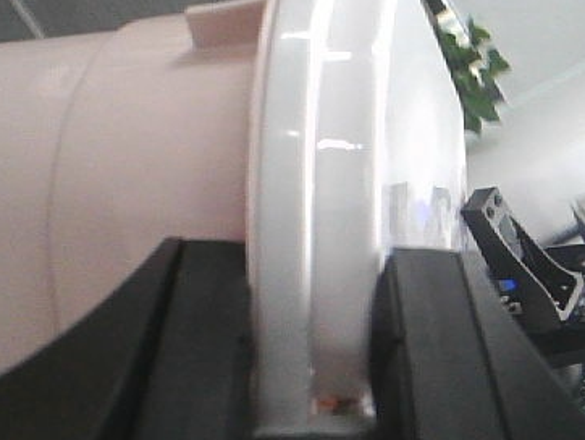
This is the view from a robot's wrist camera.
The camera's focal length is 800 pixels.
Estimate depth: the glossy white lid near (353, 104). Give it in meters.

0.113 m.

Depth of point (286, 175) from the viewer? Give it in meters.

0.107 m.

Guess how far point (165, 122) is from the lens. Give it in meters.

0.140 m.

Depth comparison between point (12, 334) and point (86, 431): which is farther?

Point (12, 334).

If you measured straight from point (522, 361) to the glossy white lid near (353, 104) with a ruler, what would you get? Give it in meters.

0.042 m.

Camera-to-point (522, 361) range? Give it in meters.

0.091 m.

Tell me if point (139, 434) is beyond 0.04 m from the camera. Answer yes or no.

Yes.

